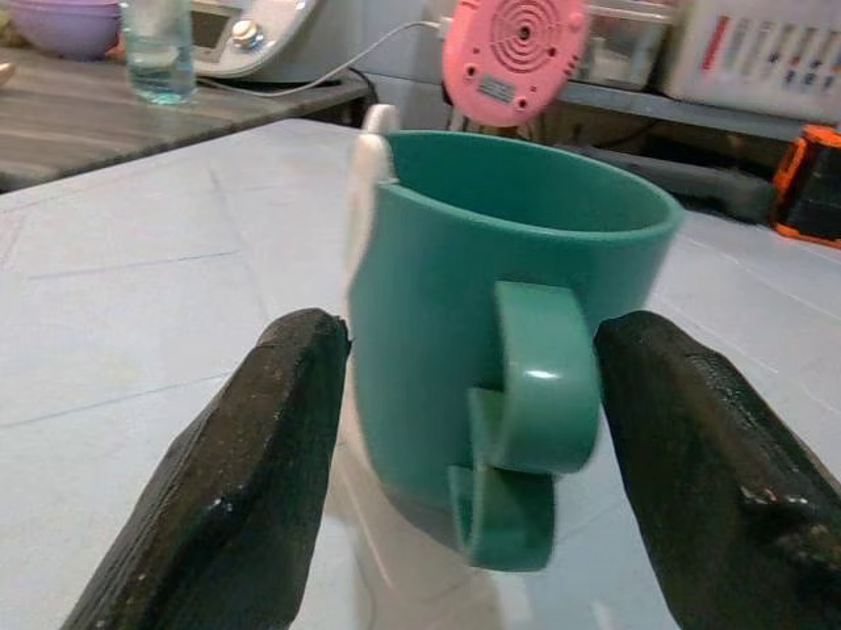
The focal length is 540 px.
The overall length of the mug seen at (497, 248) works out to 11 centimetres.
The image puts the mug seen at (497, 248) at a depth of 10 centimetres.
